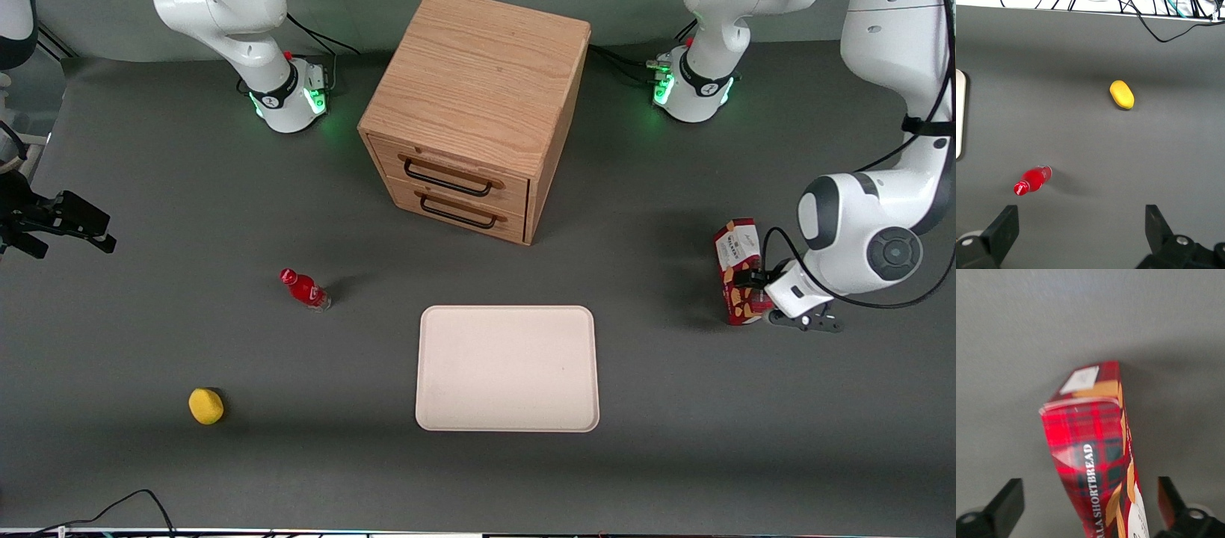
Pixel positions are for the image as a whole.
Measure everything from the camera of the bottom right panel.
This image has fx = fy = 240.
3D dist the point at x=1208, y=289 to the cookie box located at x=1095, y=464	16.5 cm
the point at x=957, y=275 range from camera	19.3 cm
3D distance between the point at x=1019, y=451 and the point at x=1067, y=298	15.0 cm
